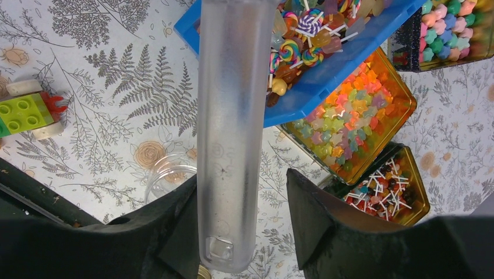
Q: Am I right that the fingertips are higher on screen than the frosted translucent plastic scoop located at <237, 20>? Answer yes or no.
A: no
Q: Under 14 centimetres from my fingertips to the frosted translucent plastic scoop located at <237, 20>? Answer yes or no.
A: yes
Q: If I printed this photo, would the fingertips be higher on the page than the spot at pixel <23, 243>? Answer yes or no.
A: yes
